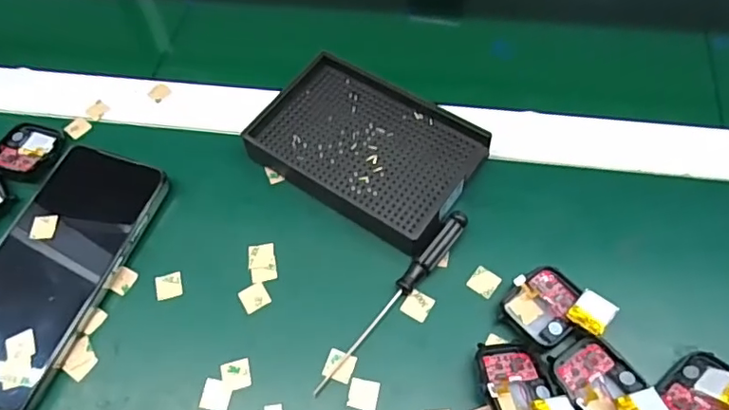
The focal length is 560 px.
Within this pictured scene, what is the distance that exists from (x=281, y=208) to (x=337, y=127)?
2.58 inches

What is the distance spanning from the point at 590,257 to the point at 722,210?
3.64 inches

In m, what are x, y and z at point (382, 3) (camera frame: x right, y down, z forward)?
(0.035, -0.399, 1.106)

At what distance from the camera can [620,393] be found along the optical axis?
0.282m

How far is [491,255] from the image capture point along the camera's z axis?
33.7cm

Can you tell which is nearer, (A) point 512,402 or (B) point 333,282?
(A) point 512,402

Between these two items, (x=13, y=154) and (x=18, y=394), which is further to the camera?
(x=13, y=154)

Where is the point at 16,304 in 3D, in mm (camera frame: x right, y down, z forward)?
(-203, 58, 326)

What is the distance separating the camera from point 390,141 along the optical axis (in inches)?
14.36

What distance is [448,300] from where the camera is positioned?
0.324 metres

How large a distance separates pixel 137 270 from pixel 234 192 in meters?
0.078

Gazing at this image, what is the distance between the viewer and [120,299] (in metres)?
0.337

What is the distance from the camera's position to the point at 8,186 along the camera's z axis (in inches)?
14.72

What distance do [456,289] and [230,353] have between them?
0.135m

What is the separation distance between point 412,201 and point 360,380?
0.109 m

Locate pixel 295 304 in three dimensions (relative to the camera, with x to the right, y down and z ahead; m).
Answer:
(-0.040, 0.058, 0.329)

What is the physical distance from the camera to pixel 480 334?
0.313 meters

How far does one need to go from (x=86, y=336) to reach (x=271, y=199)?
135 millimetres

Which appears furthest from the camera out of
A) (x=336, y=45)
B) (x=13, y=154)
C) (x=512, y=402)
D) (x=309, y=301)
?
(x=336, y=45)

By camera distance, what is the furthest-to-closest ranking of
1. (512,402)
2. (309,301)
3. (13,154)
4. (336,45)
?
(336,45), (13,154), (309,301), (512,402)

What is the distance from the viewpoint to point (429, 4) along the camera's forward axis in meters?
1.092

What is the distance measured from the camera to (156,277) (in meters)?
0.342

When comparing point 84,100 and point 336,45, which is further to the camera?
point 336,45
